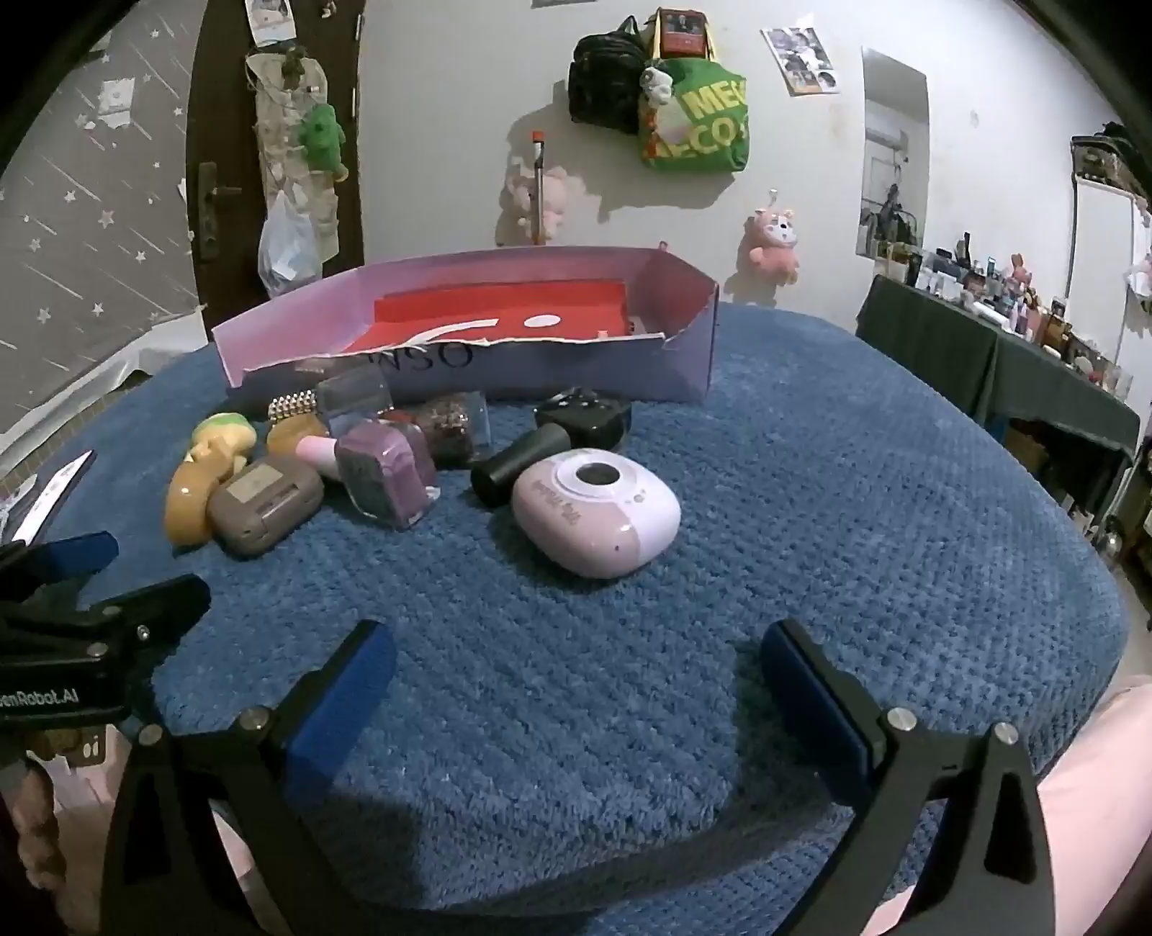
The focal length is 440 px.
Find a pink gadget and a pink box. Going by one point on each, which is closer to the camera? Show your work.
Pink gadget: pixel (594, 508), depth ≈ 12.5 cm
Pink box: pixel (510, 323), depth ≈ 37.8 cm
Comparison: 12.5 < 37.8
Answer: pink gadget
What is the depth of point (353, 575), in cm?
13.4
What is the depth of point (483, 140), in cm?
106.2
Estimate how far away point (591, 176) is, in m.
1.128
